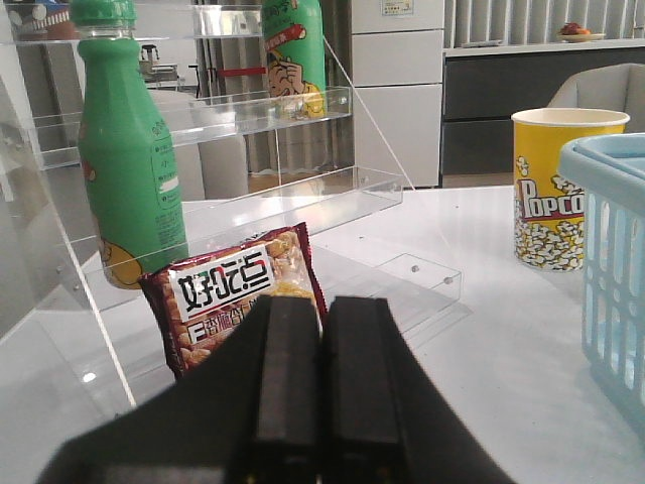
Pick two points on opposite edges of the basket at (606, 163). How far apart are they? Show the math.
Real span ≈ 19.9 cm
Opposite edges: (602, 135), (602, 387)
Span in the image = 387 - 135 = 252 px
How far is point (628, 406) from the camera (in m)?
0.36
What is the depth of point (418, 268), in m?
0.61
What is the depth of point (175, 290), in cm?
34.4
